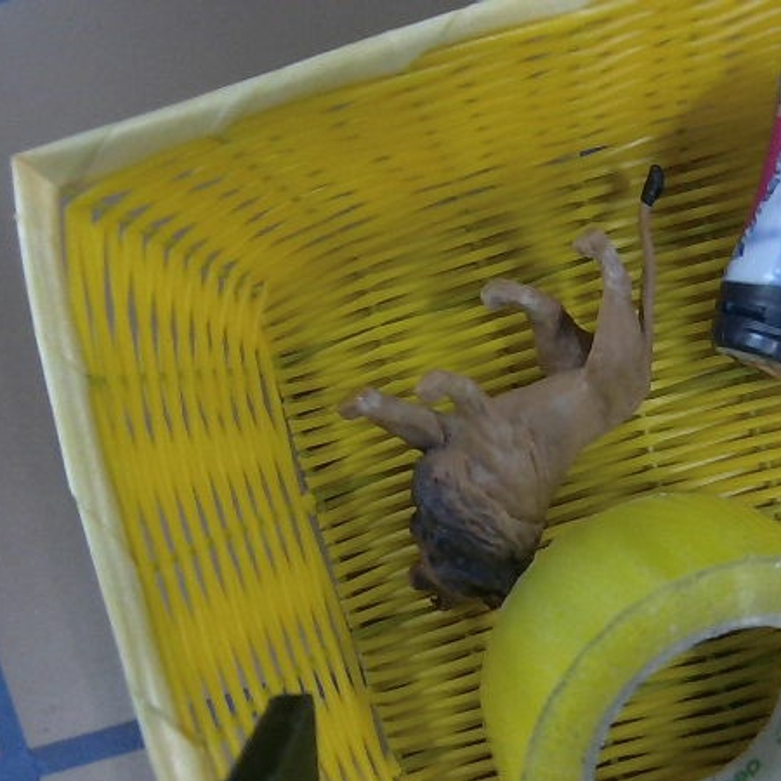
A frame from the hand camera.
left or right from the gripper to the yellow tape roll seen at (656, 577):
Right.
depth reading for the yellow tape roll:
0.18 metres.
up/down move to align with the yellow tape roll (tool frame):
0.02 metres up.
